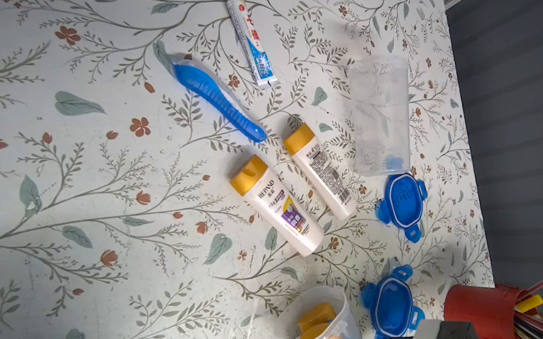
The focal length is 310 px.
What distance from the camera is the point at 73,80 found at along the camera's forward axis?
0.296m

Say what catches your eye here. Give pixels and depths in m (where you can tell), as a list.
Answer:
- round blue clip lid [392, 306]: 0.413 m
- white-and-blue toothpaste tube [248, 35]: 0.367 m
- empty clear jar [380, 118]

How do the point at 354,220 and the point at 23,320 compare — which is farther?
the point at 354,220

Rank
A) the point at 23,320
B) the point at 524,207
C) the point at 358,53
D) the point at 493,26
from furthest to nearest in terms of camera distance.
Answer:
the point at 493,26
the point at 524,207
the point at 358,53
the point at 23,320

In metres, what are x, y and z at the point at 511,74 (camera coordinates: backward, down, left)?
(-0.567, -0.182, -0.481)

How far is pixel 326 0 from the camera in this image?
45.7cm

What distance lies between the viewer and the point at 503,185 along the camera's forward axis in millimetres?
587

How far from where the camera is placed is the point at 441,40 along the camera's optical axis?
597 mm

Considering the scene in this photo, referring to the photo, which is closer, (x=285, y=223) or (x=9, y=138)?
(x=9, y=138)

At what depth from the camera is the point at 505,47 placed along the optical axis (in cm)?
57.7

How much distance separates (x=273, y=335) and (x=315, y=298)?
0.213ft

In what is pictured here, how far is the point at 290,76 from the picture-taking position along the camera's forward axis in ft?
1.320

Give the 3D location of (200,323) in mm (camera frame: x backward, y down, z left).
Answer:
(-298, 137, 65)

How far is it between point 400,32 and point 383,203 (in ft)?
0.946

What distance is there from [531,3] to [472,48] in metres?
0.120

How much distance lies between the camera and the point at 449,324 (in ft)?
0.703

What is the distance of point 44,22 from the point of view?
29.7cm

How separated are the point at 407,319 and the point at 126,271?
37.0 cm
